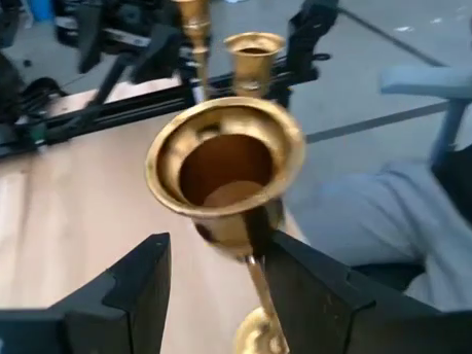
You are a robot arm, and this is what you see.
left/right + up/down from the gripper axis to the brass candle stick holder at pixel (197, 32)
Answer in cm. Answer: 0.4 centimetres left, 8.2 centimetres up.
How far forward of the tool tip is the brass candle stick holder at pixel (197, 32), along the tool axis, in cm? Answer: 20.0 centimetres.
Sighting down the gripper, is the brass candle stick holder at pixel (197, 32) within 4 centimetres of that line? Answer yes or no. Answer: No.
